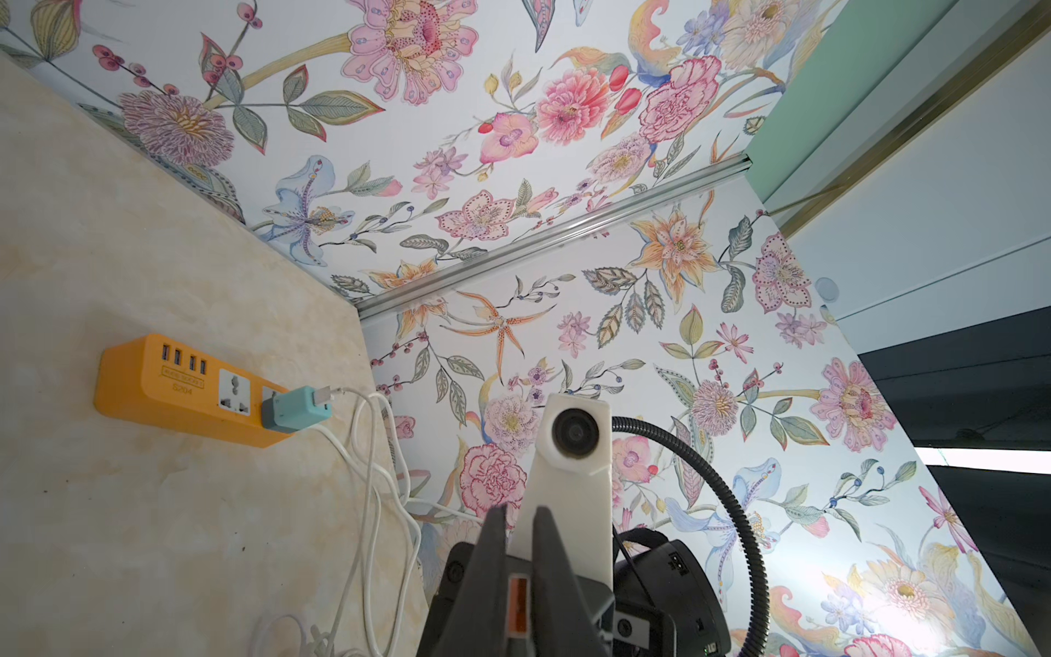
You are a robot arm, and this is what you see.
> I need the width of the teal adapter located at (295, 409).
About 3.8 cm.
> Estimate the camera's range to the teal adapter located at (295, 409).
Close to 33.9 cm.
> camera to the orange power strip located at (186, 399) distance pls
Looks like 27.2 cm.
